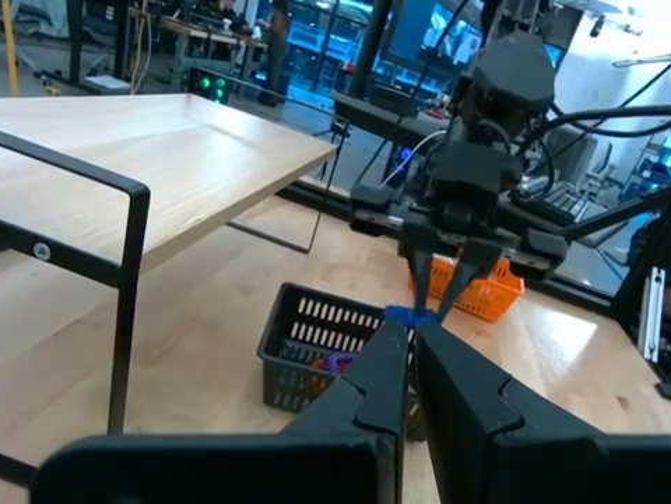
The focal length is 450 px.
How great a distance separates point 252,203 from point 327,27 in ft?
12.63

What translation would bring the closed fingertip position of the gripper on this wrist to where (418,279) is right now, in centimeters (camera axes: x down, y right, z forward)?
(0.2, 5.0, 25.3)

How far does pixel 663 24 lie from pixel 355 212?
13.637 feet

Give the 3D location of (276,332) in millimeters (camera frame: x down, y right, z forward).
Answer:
(67, -49, 381)

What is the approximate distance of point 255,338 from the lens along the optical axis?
42.3cm

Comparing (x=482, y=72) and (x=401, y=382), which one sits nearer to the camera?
(x=401, y=382)

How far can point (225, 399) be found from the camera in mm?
346

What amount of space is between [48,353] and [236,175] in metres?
0.19

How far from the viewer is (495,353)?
1.692ft

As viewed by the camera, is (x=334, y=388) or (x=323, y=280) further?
(x=323, y=280)

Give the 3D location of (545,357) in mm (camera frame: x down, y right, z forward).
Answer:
(130, 260, 537)

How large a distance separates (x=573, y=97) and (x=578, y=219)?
10.574 ft

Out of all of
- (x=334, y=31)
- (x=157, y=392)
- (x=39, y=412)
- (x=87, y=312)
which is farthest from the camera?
(x=334, y=31)

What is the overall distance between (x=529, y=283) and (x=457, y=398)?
2.395 feet

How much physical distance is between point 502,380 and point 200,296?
16.62 inches

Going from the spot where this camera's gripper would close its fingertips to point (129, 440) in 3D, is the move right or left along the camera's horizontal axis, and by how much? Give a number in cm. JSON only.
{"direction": "left", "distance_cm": 3.4}

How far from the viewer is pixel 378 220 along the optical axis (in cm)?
39.6

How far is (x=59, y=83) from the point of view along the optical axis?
11.733ft

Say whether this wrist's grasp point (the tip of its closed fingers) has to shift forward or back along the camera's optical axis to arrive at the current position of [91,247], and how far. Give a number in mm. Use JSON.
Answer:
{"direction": "forward", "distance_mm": 90}

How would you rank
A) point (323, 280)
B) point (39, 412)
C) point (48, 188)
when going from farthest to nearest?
point (323, 280)
point (39, 412)
point (48, 188)

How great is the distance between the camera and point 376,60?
1.19 m

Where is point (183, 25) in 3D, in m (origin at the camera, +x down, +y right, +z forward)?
(-1.880, -1.256, 3.857)

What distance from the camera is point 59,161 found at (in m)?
0.18

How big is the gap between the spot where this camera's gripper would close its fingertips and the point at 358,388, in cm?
4.1

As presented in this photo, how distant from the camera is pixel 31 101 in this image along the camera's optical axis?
0.36m

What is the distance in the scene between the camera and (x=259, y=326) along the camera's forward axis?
44.0cm

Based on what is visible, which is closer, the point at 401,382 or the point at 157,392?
the point at 401,382
